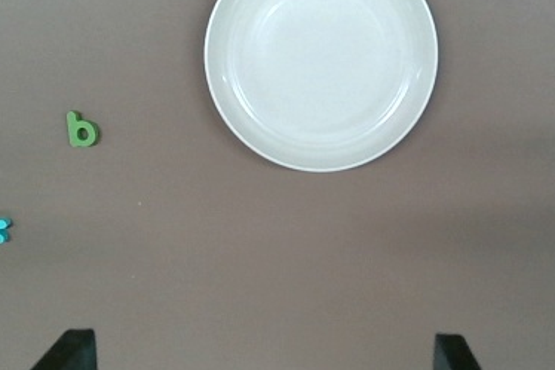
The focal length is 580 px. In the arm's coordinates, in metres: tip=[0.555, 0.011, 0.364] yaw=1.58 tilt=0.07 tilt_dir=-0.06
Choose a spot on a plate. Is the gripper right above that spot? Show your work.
Plate: at (322, 31)
Going straight down, the gripper lands at: (293, 131)
Error right in the image ≈ 0.027 m
Error up in the image ≈ 0.088 m
Image right, in the arm's axes = (cos(yaw), sin(yaw)) = (cos(1.58), sin(1.58)) = (-0.009, 1.000)
Image up, in the arm's axes = (-sin(yaw), cos(yaw)) = (-1.000, -0.009)
Move = error right × image right + error up × image up = 0.027 × (-0.009, 1.000) + 0.088 × (-1.000, -0.009) = (-0.088, 0.026) m
New position = tip + move = (0.555, 0.011) + (-0.088, 0.026) = (0.467, 0.037) m
Length of the move = √((-0.088)² + 0.026²) = 0.092 m
Lined up (within 0.02 m)? 0.092 ≥ 0.02, so no
